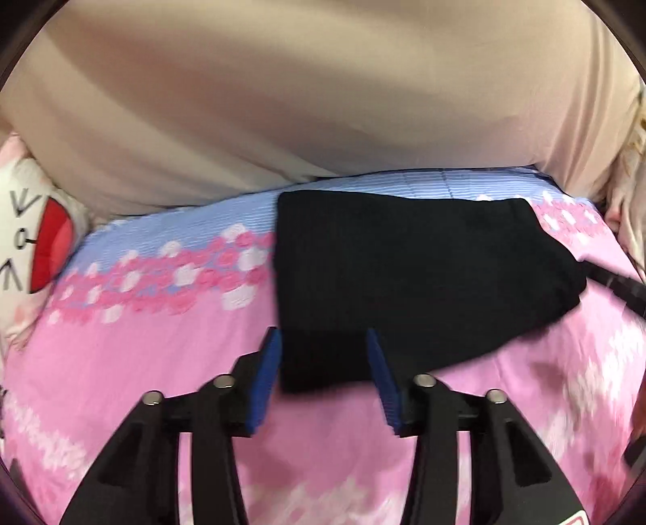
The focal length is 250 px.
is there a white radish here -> No.
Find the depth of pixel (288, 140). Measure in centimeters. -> 25.8
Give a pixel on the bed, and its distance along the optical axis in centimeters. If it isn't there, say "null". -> (121, 364), 18.0 centimetres
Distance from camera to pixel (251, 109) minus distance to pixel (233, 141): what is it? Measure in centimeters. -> -4.3
